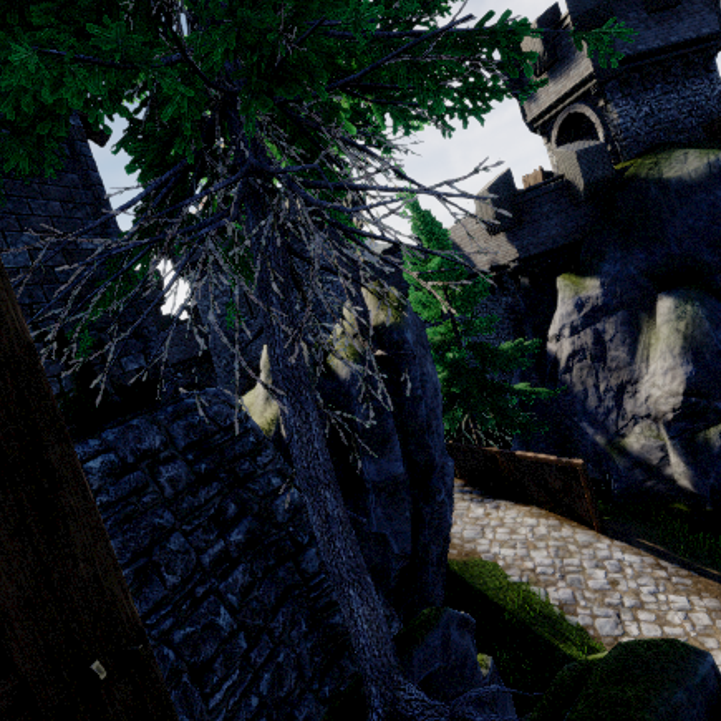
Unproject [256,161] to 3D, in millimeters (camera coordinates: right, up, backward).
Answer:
(-707, 1336, -3557)

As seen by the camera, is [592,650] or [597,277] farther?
[597,277]

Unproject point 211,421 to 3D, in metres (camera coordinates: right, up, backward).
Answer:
(-1.88, -0.78, -6.64)

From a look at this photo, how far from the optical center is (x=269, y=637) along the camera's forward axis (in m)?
6.08

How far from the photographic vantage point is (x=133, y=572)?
16.4 feet

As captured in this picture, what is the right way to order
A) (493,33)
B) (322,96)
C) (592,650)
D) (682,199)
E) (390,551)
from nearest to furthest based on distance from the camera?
1. (493,33)
2. (322,96)
3. (390,551)
4. (592,650)
5. (682,199)

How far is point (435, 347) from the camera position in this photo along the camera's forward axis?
18.9 metres

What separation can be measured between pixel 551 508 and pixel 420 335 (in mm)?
9004

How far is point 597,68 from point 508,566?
59.8 feet

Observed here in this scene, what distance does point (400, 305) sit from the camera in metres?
8.86

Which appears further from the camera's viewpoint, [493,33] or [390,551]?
[390,551]

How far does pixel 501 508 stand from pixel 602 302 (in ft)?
26.9

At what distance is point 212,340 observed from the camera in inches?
1405

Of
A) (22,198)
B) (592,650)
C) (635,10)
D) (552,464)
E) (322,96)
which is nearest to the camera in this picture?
(322,96)

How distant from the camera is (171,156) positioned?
430cm

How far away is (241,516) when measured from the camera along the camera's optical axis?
6.56 m

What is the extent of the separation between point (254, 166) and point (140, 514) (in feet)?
12.0

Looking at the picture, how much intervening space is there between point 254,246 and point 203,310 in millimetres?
33806

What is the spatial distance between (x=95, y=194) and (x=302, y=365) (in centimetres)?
450

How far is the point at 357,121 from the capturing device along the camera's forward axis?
9983 mm

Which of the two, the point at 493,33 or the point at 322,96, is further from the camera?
the point at 322,96

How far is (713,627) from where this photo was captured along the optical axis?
10.5 m

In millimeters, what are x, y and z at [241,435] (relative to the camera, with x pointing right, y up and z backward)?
(-1564, -978, -6899)
